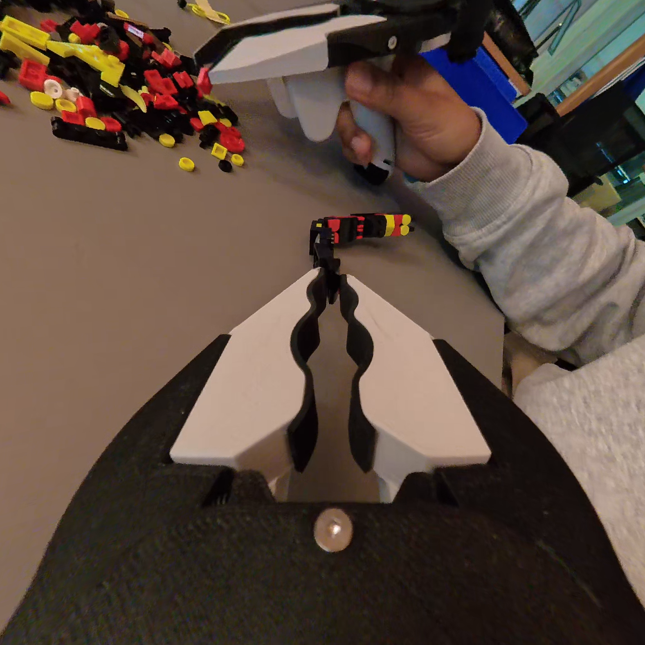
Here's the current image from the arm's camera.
nearer to lens (point (163, 90) / point (57, 122))	point (57, 122)
point (439, 136) depth from viewpoint (cm)	23.0
farther item, point (63, 367) vs point (595, 279)	point (595, 279)
point (329, 166) vs point (194, 619) closest	point (194, 619)
Euclidean point (439, 136)–point (595, 279) (cm)	20.4
straight-line distance point (57, 122) to point (194, 619) (cm)	19.7
spatial distance point (163, 90) to point (329, 166) (cm)	13.2
